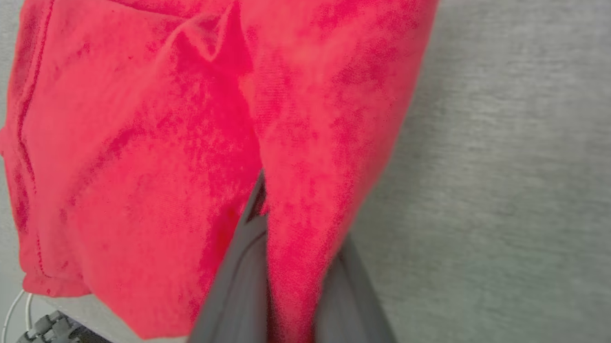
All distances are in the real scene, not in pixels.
The spot at pixel column 168, row 186 and the spot at pixel column 52, row 81 are 9.9 cm apart.
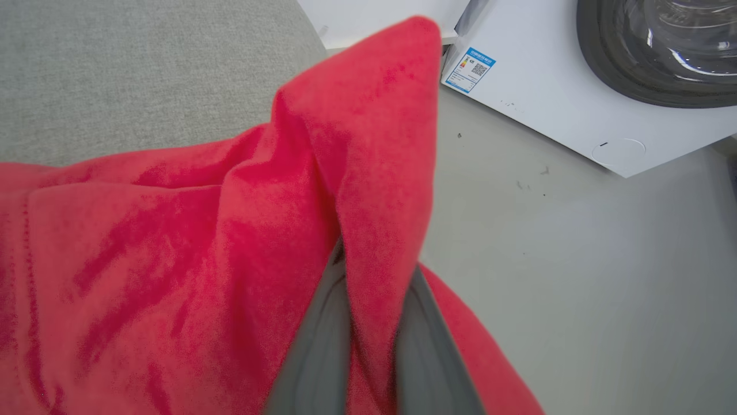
The spot at pixel column 223, row 27 and the spot at pixel column 611, row 187 are 86.3 cm apart.
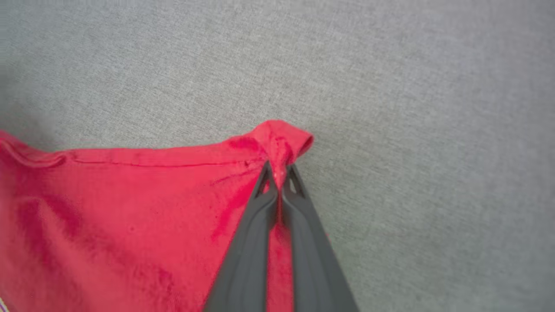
The spot at pixel column 346, row 133 and the spot at pixel column 218, row 243 are 11.3 cm apart.
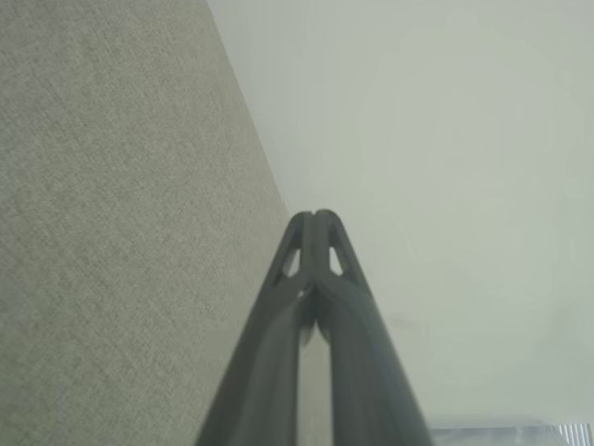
The spot at pixel column 237, row 178 and the spot at pixel column 189, row 360 are 16.7 cm apart.
